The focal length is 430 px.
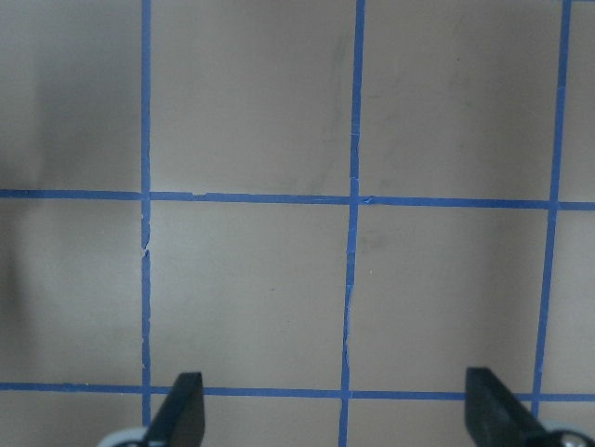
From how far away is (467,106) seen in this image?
49.7cm

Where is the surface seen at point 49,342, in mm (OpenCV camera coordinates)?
(-302, 142, 521)

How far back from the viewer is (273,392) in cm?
53.2

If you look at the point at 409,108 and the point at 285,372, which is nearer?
the point at 409,108

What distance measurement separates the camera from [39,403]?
0.530 m

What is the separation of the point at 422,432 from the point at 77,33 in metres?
0.626

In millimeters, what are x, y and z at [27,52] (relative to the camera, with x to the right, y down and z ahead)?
(-307, -195, 484)

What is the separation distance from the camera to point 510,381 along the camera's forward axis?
0.534 m

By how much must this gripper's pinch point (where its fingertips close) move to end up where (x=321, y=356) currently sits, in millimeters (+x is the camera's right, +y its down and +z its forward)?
(15, 102, 367)

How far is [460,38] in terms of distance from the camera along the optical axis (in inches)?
19.22

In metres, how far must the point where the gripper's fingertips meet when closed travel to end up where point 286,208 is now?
0.356

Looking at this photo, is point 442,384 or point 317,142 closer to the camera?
point 317,142

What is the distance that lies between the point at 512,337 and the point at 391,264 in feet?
0.578

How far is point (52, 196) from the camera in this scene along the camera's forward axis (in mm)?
502

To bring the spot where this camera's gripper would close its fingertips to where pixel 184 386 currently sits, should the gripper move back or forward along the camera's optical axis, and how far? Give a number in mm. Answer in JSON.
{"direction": "back", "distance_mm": 26}

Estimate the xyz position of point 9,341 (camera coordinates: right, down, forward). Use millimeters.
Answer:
(-350, 141, 520)

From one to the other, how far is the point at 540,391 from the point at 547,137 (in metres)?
0.312

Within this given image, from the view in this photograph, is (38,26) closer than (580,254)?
Yes

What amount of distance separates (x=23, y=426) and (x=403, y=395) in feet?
1.556

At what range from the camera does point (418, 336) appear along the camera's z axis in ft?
1.727

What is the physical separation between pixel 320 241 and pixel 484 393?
1.263ft

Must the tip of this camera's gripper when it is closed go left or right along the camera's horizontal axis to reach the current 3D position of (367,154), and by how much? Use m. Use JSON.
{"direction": "right", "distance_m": 0.068}

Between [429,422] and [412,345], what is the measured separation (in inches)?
4.08

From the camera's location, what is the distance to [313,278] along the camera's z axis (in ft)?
1.696

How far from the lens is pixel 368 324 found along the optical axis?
52.4cm
